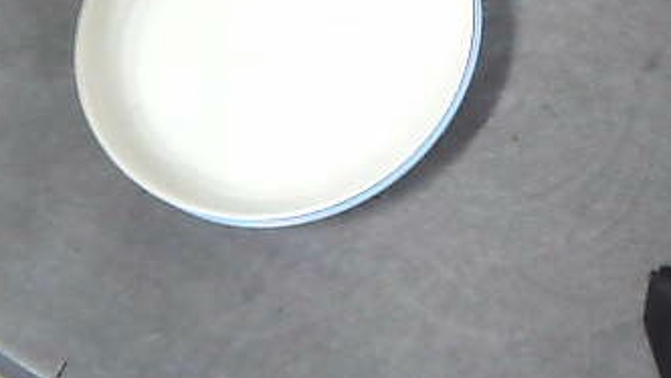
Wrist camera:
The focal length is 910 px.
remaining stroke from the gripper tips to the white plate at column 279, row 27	345 mm
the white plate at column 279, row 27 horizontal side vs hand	left
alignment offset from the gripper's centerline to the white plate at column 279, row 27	left by 16 mm, then down by 73 mm
